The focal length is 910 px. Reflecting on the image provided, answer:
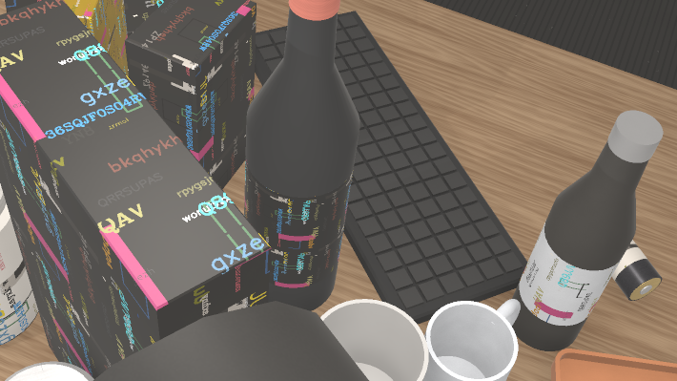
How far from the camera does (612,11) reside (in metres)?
2.29

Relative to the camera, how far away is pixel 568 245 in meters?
0.63

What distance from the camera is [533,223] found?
80.9 centimetres

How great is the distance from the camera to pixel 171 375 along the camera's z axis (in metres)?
0.22

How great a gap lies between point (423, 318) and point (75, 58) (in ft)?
1.25

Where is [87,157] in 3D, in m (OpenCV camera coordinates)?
(-0.112, -0.015, 0.408)

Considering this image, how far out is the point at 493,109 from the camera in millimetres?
898

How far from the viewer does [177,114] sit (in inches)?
27.25

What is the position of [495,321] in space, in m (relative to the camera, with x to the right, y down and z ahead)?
(0.114, 0.095, 0.656)

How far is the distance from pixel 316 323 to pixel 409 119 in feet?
2.00

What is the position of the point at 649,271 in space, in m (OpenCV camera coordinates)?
(0.258, 0.067, 0.746)

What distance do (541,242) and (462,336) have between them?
3.71 inches

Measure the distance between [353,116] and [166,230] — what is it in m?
0.23

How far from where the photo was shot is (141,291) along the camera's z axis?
0.37 m

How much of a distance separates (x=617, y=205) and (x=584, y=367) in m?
0.17

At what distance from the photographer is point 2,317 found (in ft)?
2.16

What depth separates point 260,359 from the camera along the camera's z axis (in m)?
0.23
